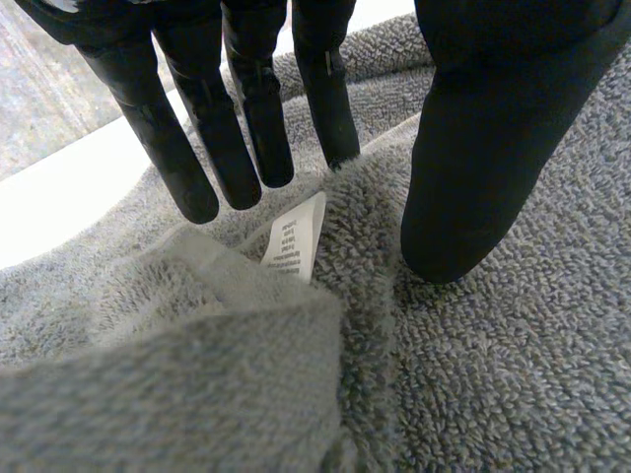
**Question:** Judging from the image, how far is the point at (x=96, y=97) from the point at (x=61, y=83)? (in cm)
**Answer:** Around 4.1 cm

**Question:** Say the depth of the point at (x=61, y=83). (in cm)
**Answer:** Around 48.6 cm

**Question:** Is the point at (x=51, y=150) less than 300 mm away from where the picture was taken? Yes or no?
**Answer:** No

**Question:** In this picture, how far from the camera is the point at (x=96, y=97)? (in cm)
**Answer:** Around 51.5 cm

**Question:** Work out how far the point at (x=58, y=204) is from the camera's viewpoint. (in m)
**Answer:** Around 0.393 m

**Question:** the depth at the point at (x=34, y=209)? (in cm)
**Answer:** Around 39.5 cm

